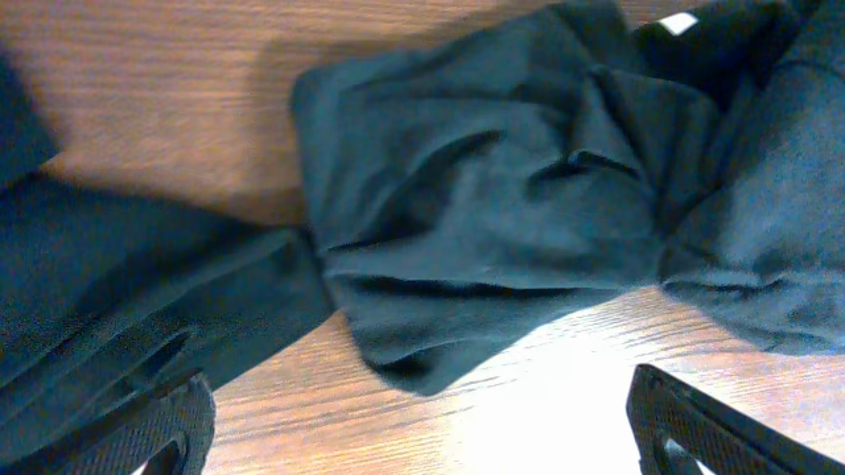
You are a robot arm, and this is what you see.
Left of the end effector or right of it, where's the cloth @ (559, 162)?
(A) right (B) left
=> A
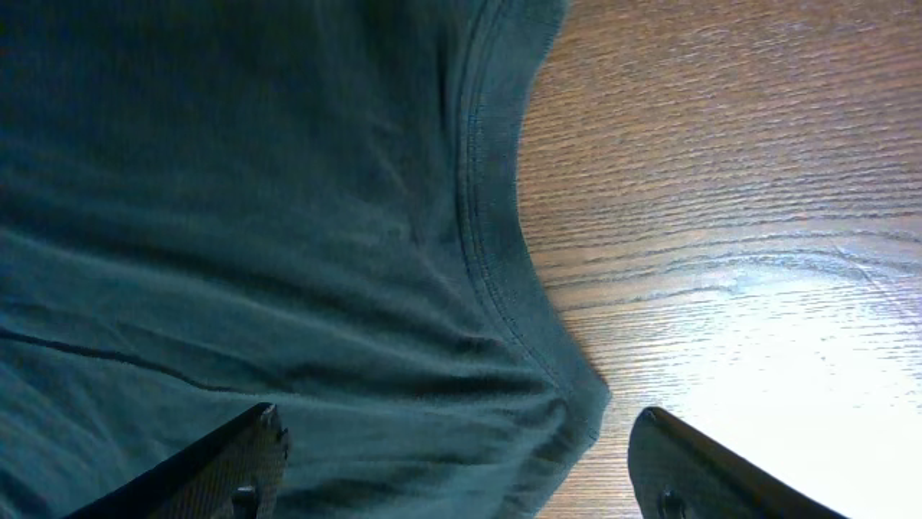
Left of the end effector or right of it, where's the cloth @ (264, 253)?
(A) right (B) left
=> B
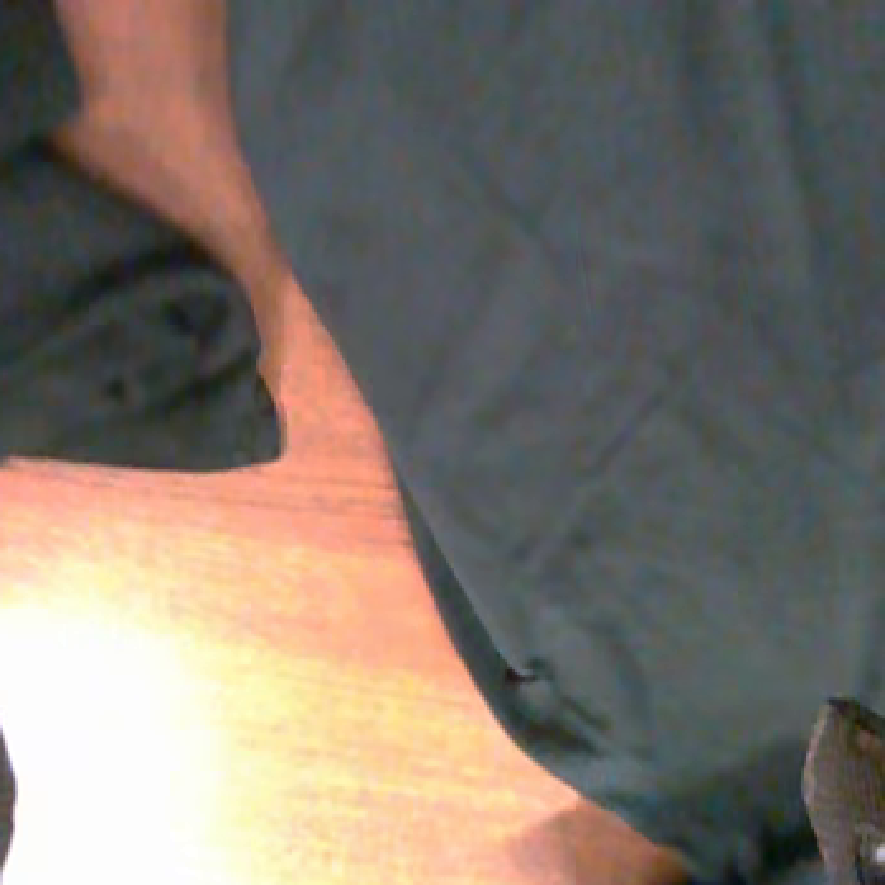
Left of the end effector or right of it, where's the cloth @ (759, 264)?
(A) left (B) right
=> B
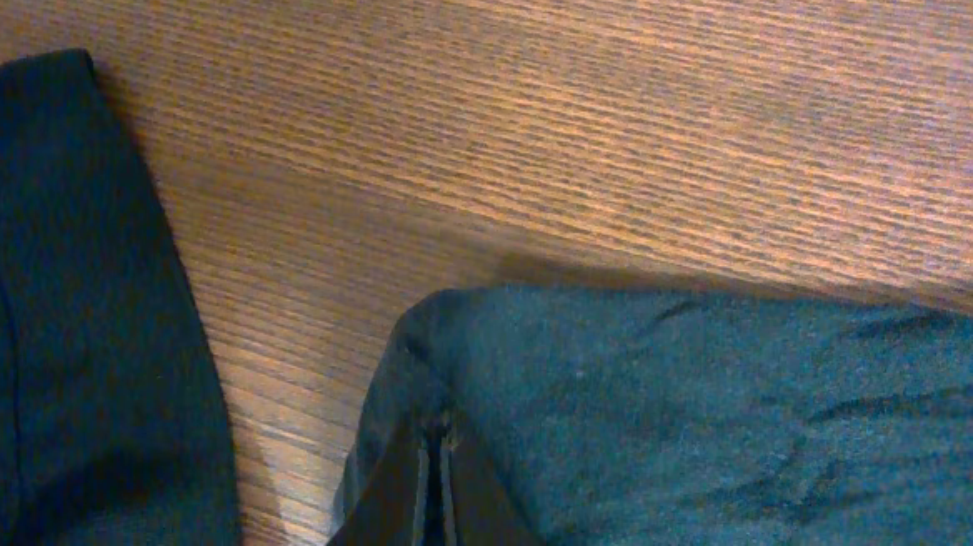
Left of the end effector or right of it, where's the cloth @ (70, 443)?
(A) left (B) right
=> A
